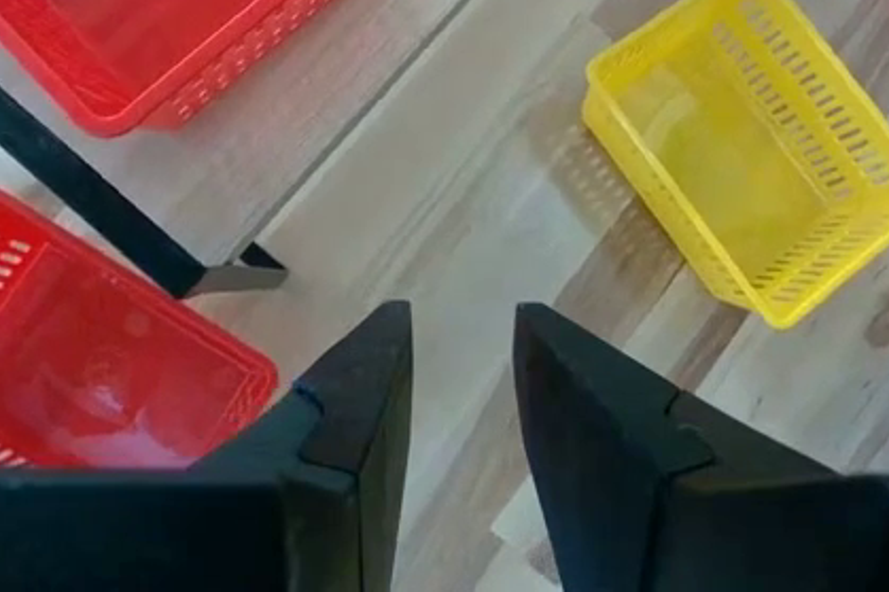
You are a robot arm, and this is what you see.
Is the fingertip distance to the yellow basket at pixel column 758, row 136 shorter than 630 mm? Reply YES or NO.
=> YES.
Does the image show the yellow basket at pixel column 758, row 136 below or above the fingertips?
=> Above.
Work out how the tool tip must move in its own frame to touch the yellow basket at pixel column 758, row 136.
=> Right by 186 mm, down by 35 mm, forward by 286 mm.
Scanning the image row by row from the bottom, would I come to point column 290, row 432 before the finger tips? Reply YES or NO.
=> YES.
